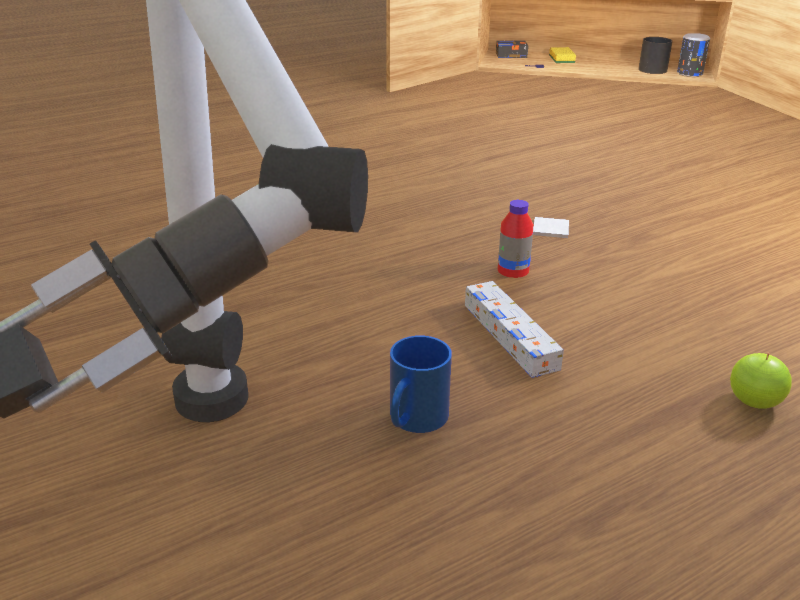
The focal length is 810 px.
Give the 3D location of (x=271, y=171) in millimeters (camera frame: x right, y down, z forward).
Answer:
(-107, -107, 674)

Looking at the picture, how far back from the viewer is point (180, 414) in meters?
1.039

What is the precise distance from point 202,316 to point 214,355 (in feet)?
0.163

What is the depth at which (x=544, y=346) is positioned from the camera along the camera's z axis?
112.1cm

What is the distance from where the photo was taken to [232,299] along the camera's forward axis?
1.294 m

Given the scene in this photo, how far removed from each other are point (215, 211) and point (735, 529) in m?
0.648

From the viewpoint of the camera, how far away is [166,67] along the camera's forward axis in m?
0.852

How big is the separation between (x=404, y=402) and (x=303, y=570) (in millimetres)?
249

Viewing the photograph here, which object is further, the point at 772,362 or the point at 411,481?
the point at 772,362

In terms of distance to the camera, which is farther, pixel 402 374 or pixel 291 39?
pixel 291 39

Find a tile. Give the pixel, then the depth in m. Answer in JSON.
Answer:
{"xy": [551, 227], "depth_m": 1.510}

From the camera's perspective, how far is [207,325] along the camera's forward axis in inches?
38.74

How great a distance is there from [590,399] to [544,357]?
83mm

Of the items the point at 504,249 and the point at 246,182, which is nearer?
the point at 504,249

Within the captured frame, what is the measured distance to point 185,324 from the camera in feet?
3.228

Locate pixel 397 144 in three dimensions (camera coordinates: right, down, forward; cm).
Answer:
(-0.6, -36.5, 190.4)

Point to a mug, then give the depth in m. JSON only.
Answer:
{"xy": [420, 386], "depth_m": 0.980}

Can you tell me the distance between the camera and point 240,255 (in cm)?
65.4

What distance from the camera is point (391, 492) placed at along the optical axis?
92.8cm
